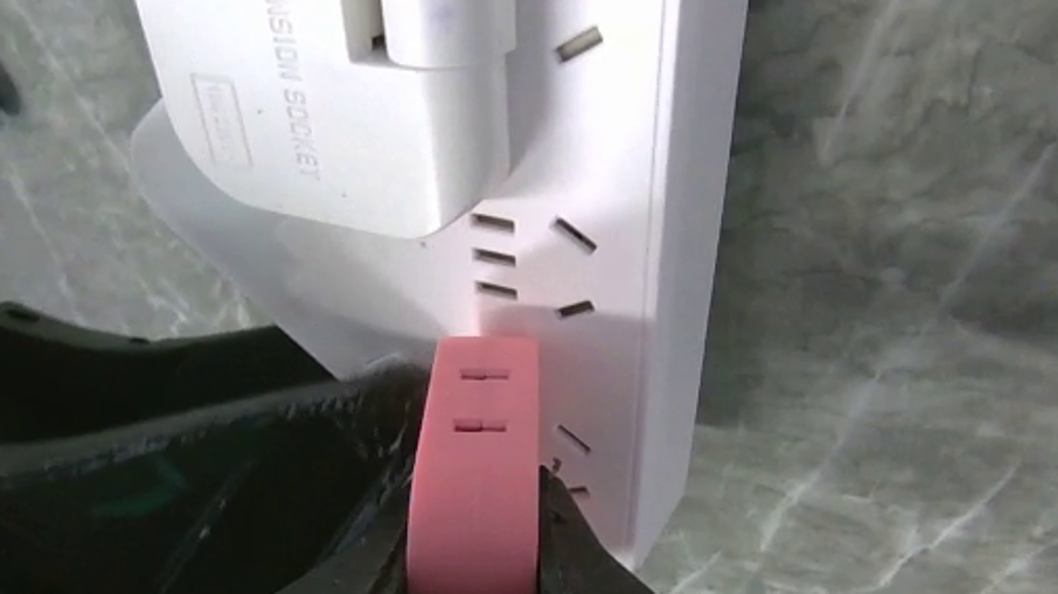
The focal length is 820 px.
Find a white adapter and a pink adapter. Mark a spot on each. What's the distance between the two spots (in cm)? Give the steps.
White adapter: at (335, 34), depth ~ 10.2 cm
Pink adapter: at (472, 530), depth ~ 10.2 cm
Offset in the image plane ~ 6.4 cm
Depth offset = 10.2 - 10.2 = 0.0 cm
Total distance = sqrt(offset in the image plane**2 + depth offset**2) = sqrt(6.4**2 + 0.0**2) = 6.4 cm
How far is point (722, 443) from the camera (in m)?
0.199
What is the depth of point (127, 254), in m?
0.328
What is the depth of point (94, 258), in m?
0.350
